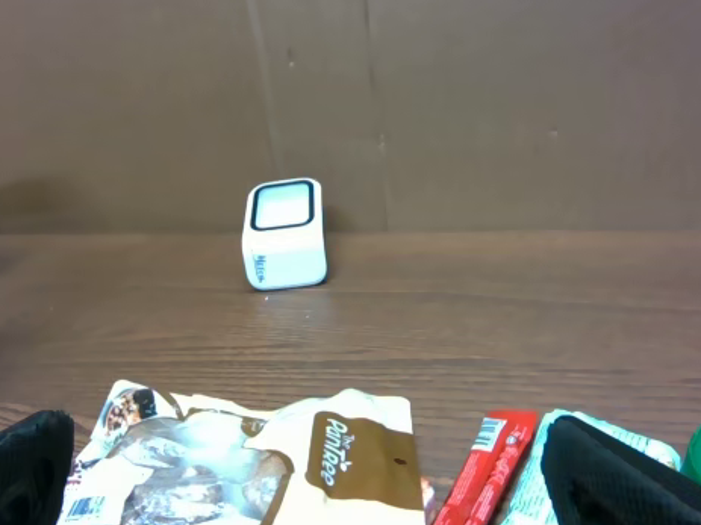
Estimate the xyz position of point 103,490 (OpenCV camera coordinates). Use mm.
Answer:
(-142, 131, 270)

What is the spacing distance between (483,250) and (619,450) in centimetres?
50.3

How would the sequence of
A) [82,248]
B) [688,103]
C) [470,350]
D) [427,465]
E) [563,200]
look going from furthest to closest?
[82,248] > [563,200] > [688,103] > [470,350] > [427,465]

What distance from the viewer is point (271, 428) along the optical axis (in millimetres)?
319

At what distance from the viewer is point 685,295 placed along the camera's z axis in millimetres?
445

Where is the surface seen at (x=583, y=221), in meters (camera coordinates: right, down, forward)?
(0.263, -0.047, 0.578)

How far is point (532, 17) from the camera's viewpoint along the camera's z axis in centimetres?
49.9

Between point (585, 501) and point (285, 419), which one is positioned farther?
point (285, 419)

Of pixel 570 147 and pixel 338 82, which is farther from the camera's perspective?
pixel 338 82

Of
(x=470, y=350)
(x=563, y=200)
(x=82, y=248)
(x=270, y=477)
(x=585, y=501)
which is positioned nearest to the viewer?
(x=585, y=501)

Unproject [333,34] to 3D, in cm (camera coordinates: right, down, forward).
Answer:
(-2.0, -26.2, 55.9)

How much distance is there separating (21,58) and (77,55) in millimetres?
115

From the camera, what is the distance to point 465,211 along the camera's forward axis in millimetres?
612

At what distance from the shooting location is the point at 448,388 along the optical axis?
37.2 centimetres

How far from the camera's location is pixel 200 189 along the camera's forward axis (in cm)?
71.4

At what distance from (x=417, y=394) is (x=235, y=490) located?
0.498ft

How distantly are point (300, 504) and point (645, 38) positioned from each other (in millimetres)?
511

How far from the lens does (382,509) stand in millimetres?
253

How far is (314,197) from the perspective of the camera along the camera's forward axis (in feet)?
1.834

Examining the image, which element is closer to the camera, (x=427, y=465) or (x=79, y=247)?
(x=427, y=465)

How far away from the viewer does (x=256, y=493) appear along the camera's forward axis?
26.8 cm

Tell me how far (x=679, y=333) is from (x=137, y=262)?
0.610 m

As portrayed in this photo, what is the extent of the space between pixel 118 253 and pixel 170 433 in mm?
447
